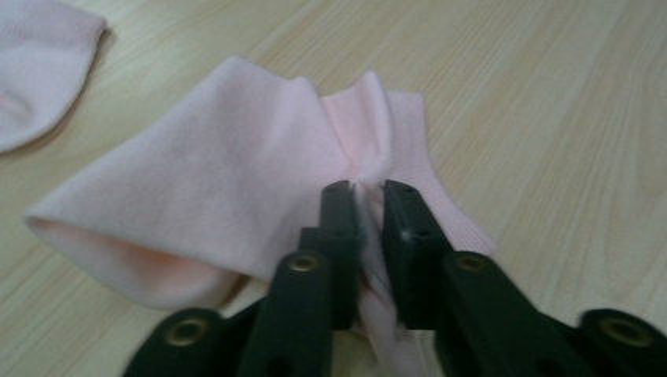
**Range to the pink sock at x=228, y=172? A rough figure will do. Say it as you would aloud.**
Four inches

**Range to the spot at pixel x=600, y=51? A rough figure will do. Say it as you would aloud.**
Six inches

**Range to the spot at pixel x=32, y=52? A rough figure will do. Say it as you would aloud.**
Six inches

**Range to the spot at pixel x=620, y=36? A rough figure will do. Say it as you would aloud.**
Six inches

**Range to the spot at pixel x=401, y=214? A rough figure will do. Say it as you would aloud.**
Three inches

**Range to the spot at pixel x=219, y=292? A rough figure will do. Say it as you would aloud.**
Four inches

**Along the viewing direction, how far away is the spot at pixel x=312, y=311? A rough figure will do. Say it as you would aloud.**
Two inches

